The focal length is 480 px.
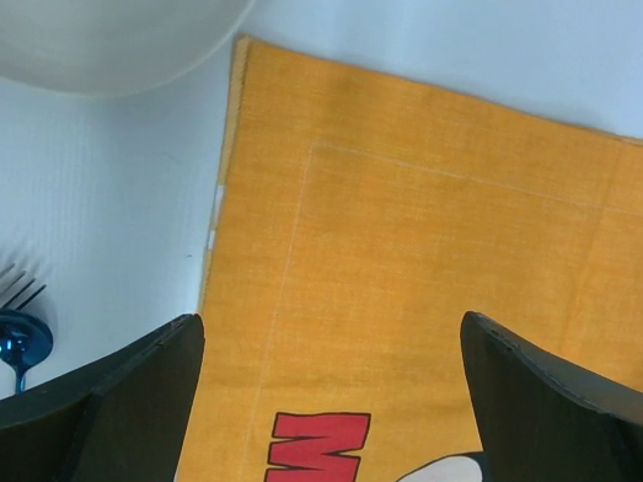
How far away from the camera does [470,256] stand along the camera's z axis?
33.7cm

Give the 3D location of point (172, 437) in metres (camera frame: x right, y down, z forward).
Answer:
(-0.038, 0.051, 0.121)

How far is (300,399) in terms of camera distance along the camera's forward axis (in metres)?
0.342

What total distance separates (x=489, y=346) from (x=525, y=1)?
0.263 metres

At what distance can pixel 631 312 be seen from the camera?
38.3 centimetres

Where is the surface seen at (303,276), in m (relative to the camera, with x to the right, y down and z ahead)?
(-0.012, 0.023, 0.317)

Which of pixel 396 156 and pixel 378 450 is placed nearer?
pixel 396 156

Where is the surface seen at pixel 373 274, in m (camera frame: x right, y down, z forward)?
(0.035, 0.023, 0.326)

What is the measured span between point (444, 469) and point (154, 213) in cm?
30.8

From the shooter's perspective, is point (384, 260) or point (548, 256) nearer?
point (384, 260)

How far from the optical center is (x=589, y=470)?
0.240 ft

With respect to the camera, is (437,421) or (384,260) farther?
(437,421)

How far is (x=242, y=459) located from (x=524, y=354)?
298mm

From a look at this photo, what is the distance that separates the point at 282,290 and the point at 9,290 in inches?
6.41

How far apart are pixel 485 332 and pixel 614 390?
42mm

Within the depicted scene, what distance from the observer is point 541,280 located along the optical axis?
0.356 m

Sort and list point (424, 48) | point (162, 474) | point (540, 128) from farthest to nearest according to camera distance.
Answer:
point (540, 128)
point (424, 48)
point (162, 474)

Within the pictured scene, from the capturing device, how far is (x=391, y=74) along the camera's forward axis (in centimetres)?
29.4

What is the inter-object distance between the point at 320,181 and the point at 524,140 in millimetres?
141

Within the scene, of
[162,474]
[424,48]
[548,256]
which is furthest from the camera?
[548,256]

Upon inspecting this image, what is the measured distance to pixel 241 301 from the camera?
1.027ft

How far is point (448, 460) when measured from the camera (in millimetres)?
389

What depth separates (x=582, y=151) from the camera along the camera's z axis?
0.333 metres
